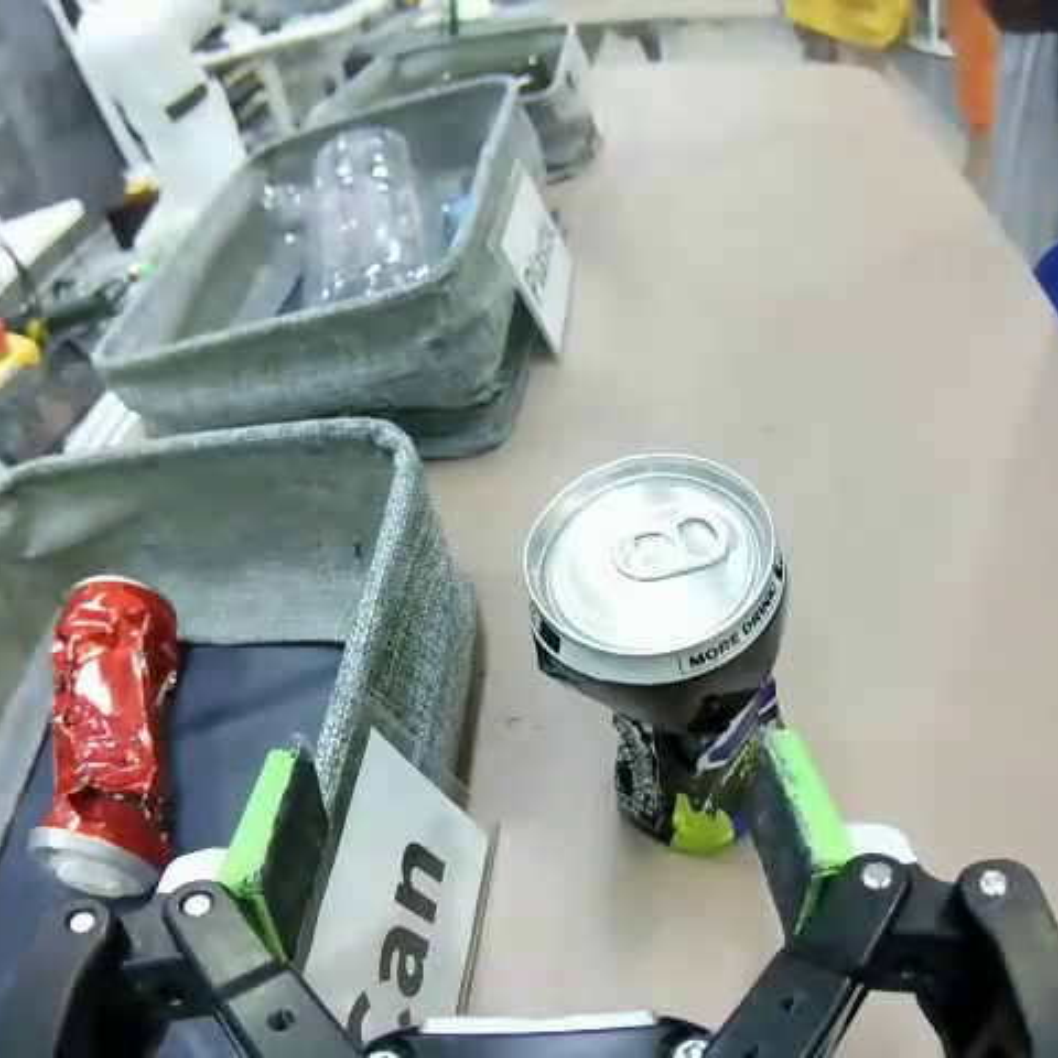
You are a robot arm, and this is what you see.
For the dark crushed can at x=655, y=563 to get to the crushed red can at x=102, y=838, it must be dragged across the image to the left.
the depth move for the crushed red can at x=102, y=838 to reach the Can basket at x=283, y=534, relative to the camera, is farther
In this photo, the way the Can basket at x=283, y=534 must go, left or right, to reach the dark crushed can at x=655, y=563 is right.
